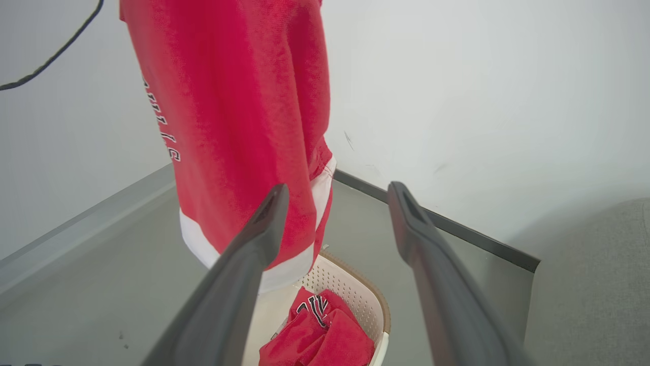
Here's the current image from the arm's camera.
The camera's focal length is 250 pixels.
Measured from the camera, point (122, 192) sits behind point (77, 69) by 28.2 centimetres.
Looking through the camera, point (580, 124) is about 36.4 centimetres away.
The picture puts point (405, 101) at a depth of 54.8 centimetres.
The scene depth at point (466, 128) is 48.7 centimetres.
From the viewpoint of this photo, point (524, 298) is 56.4 centimetres away.
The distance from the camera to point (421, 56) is 48.0 centimetres.
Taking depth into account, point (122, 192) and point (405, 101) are 89.2 centimetres apart.
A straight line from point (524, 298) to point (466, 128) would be 42.0 centimetres long.
